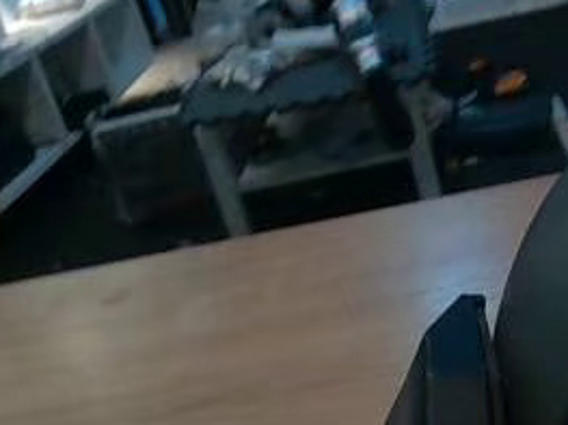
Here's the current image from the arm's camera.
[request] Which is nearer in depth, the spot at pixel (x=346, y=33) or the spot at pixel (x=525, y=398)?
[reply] the spot at pixel (x=525, y=398)
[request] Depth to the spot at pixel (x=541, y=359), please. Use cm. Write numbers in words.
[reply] eight centimetres
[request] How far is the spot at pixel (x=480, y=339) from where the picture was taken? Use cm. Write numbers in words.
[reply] nine centimetres
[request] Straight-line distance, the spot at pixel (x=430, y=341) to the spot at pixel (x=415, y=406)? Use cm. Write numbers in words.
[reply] one centimetre
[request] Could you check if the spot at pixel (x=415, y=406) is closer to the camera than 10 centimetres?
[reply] yes
